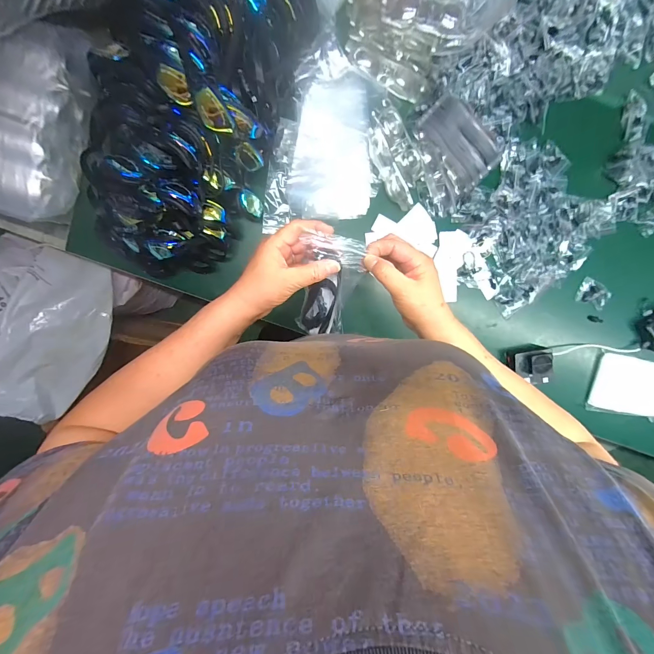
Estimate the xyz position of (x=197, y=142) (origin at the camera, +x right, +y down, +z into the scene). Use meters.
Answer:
(-0.187, -0.267, 0.445)

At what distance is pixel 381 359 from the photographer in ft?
0.770

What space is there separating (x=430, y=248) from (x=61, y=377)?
3.314 feet

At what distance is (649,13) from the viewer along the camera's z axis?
0.559m

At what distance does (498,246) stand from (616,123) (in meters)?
0.317

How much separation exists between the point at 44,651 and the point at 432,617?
13.8 centimetres

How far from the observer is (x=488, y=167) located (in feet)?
1.850

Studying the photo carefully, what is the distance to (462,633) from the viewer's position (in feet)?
0.351

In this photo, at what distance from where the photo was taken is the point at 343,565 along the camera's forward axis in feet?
0.405

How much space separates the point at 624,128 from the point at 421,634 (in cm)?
86.5

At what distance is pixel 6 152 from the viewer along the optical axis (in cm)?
51.4

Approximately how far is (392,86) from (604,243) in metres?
0.513

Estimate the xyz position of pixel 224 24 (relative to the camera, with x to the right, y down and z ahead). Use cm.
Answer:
(-14.5, -43.1, 43.8)

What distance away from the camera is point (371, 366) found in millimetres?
228

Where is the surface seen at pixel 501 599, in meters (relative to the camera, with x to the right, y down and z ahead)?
(0.065, 0.102, 0.115)

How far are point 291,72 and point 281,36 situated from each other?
4.9 centimetres

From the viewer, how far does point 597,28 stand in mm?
561

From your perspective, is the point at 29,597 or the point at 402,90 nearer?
the point at 29,597

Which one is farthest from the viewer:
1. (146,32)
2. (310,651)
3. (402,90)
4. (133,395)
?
(402,90)

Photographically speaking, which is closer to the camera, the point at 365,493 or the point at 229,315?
the point at 365,493

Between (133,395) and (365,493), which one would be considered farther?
(133,395)

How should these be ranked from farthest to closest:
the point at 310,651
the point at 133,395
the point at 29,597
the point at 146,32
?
the point at 146,32
the point at 133,395
the point at 29,597
the point at 310,651

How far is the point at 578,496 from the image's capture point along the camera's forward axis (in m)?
0.154
